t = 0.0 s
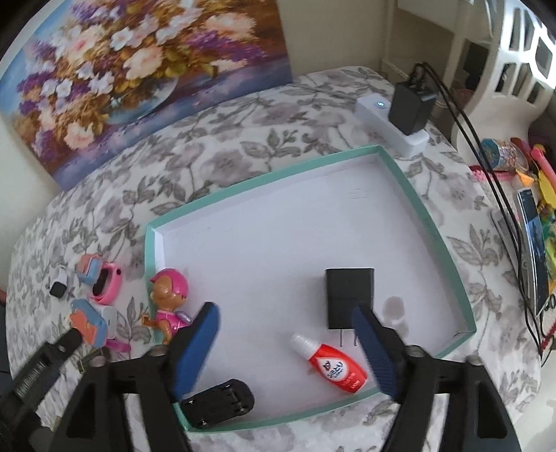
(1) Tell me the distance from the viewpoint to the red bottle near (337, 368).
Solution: Roughly 6.1 in from the viewpoint.
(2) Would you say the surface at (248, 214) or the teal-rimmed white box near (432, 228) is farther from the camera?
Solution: The surface at (248, 214), I'd say.
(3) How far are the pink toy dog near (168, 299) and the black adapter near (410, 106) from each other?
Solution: 13.2 in or so.
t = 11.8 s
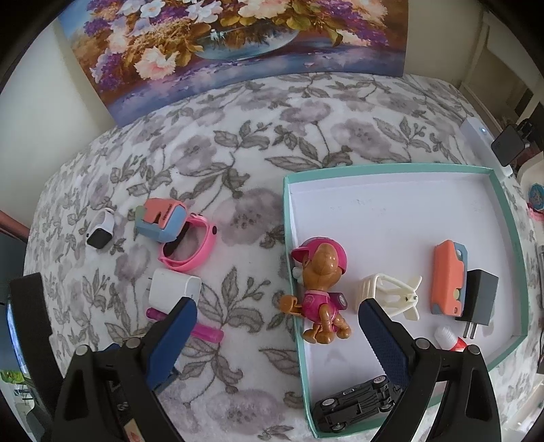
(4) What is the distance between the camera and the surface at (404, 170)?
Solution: It's roughly 7.0 in from the lens.
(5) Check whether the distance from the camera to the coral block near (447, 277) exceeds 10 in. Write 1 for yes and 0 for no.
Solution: 0
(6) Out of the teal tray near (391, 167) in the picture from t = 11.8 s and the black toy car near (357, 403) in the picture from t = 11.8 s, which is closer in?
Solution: It's the black toy car.
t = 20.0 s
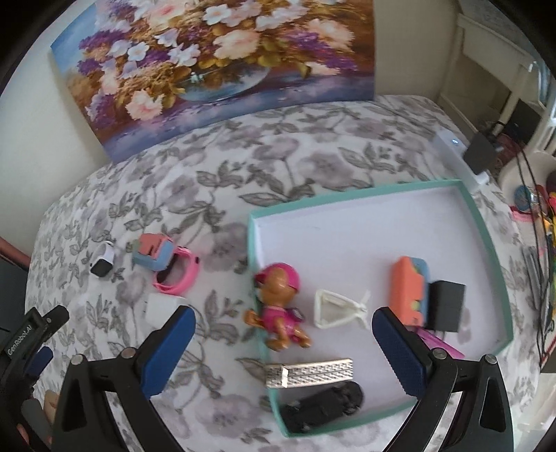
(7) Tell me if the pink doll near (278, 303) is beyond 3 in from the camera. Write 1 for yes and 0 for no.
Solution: 1
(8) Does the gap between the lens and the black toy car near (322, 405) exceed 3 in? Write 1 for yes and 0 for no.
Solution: 1
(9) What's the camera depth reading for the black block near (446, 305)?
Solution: It's 6.3 in away.
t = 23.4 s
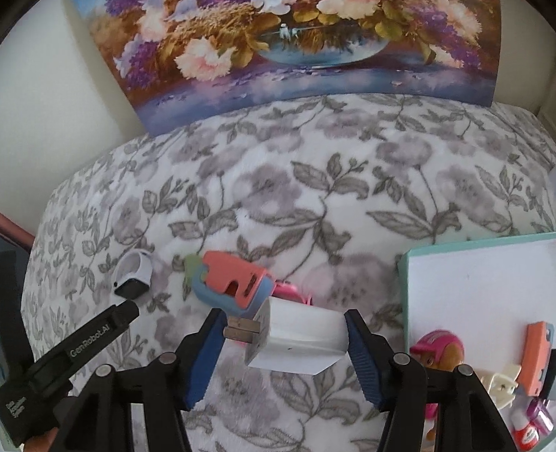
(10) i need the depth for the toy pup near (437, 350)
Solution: Estimated at 4.1 in.
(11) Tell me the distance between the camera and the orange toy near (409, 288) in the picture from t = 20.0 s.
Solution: That's 7.0 in.
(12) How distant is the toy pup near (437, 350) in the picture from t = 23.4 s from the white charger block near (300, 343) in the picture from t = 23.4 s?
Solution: That's roughly 3.7 in.
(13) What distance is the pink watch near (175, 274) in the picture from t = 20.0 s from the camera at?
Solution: Depth: 9.6 in.
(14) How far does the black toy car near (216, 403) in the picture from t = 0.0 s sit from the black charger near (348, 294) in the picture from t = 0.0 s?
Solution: Roughly 6.0 in in a straight line.
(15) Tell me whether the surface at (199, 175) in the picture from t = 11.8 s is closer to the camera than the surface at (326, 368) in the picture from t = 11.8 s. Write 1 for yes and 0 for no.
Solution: 0
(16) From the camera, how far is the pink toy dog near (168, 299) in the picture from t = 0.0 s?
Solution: Maybe 7.3 in.
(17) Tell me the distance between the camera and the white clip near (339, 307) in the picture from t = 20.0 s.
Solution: Its depth is about 6.4 in.
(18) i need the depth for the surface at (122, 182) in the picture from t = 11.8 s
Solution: Around 10.1 in.
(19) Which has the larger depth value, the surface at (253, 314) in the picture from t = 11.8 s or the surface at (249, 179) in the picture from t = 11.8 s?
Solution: The surface at (249, 179) in the picture from t = 11.8 s, I'd say.
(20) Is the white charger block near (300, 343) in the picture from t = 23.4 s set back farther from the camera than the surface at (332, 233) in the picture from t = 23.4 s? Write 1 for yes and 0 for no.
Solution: 0
